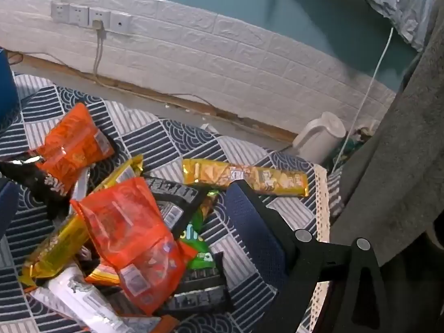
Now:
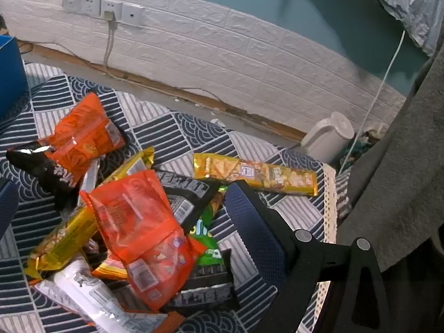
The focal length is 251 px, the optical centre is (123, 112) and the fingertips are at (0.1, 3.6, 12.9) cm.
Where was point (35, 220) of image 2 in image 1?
[28, 230]
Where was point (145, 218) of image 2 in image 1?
[135, 225]
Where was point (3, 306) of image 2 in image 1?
out of view
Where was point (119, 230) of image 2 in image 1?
[110, 236]
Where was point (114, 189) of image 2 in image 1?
[104, 197]
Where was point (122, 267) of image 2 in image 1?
[114, 272]
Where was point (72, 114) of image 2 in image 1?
[61, 124]
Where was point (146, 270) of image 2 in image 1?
[138, 275]
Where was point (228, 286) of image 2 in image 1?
[221, 288]
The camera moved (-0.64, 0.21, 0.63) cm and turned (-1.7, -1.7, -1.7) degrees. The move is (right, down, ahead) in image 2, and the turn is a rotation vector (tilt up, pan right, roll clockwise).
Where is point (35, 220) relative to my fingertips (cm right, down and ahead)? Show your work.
Same point in image 1: (28, 230)
Lens distortion: too large to triangulate
Depth: about 29.5 cm
Right of the camera: about -11.6 cm
Down from the camera: about 14.3 cm
Offset = (right, down, depth) - fingertips = (-11.6, 14.3, 29.5) - (0.1, 3.6, 12.9) = (-11.7, 10.7, 16.6) cm
Is that point where the fingertips would close? no
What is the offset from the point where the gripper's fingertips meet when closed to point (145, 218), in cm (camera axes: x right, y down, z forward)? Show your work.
Same point in image 1: (135, 225)
Lens distortion: small
Corrected for the turn = (135, 225) rotated by (1.7, 1.7, 1.7) degrees = (139, 217)
Shift in x = 139 - 145 = -6 px, too small to triangulate
Depth: about 24.7 cm
Right of the camera: about 2.3 cm
Down from the camera: about 11.2 cm
Offset = (right, down, depth) - fingertips = (2.3, 11.2, 24.7) - (0.1, 3.6, 12.9) = (2.2, 7.6, 11.8) cm
Is that point where the fingertips would close? no
